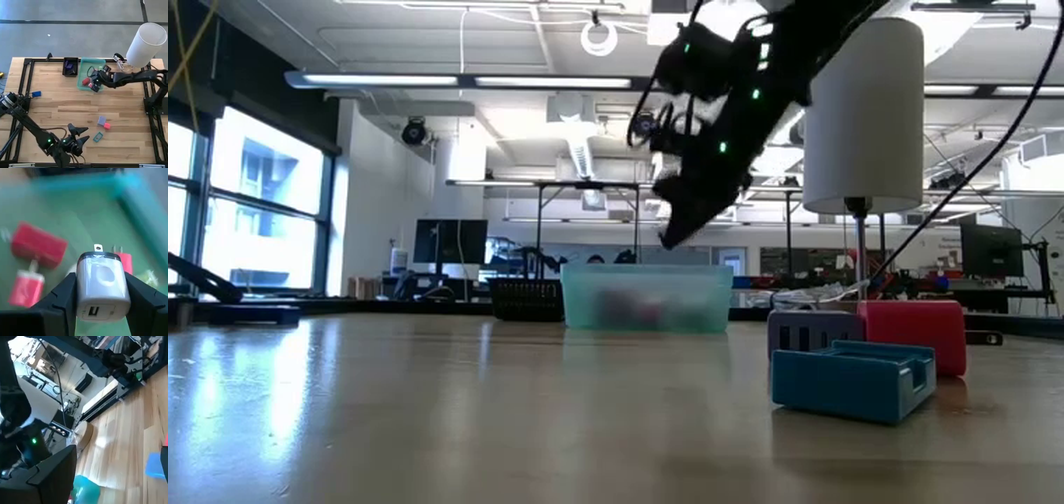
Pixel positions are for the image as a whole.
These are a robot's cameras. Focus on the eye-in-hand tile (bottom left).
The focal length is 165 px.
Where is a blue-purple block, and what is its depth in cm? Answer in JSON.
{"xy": [153, 465], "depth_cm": 31.3}
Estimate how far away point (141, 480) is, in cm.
35.4
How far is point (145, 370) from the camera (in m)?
0.523
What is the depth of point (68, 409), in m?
3.548
